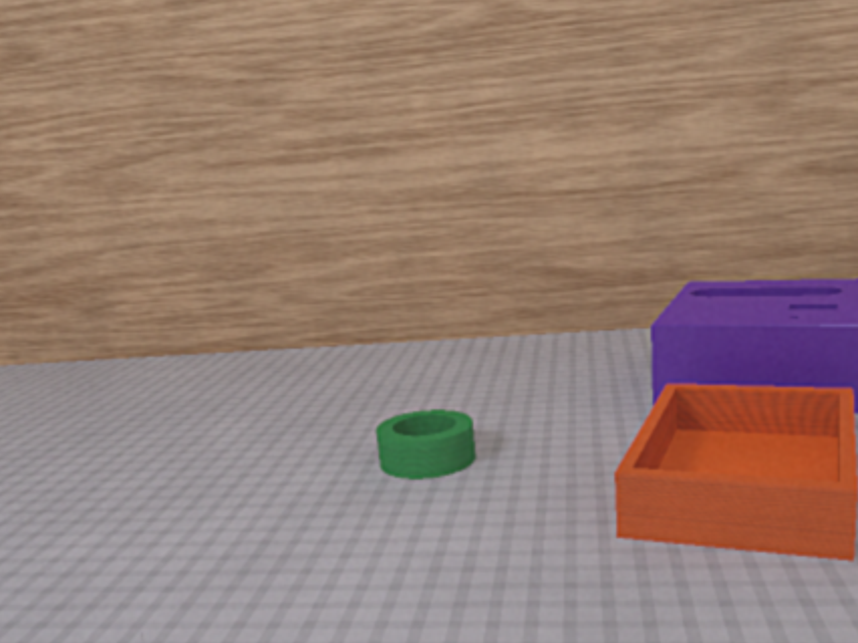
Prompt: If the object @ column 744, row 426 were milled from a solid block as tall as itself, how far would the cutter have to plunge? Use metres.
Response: About 0.02 metres

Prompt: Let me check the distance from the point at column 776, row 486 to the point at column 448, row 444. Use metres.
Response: About 0.16 metres

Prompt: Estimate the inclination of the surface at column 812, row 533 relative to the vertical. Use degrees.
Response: About 0 deg

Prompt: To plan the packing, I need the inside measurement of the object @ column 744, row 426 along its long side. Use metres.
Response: About 0.11 metres

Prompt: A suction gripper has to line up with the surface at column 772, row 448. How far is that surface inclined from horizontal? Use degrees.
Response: About 0 deg

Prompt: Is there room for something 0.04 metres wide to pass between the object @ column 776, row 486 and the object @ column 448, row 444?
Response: Yes

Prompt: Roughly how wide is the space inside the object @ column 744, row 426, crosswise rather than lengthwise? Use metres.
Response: About 0.07 metres

